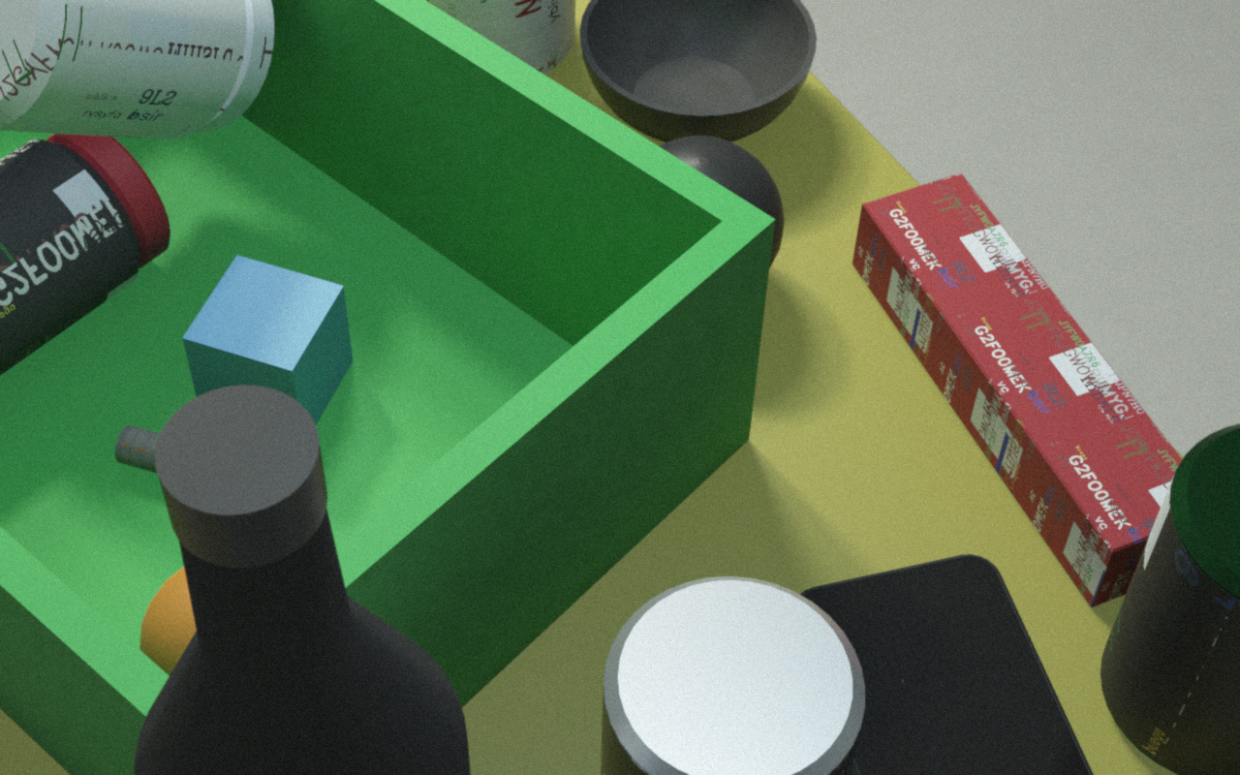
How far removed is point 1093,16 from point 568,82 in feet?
4.14

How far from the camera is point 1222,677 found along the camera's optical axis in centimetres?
61.0

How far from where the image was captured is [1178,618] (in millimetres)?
608

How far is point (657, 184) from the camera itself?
26.22 inches

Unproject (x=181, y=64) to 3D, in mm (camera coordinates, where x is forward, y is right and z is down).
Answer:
(711, -158, -116)

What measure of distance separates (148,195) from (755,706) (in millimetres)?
336

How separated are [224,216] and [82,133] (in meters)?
0.10

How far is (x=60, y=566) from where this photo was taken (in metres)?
0.70

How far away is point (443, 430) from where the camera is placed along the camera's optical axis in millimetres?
743

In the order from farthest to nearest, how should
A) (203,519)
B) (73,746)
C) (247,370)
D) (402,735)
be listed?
(247,370) > (73,746) > (402,735) > (203,519)

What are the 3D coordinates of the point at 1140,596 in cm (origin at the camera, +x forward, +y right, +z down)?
(63.1, 16.6, 6.7)

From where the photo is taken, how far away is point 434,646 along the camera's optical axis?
0.63 m

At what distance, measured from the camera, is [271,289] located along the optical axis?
72.8 centimetres

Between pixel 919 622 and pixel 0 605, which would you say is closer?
pixel 0 605

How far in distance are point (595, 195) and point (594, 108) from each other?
0.101 feet

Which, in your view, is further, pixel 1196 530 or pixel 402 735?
pixel 1196 530

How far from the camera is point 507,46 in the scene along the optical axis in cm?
84.0
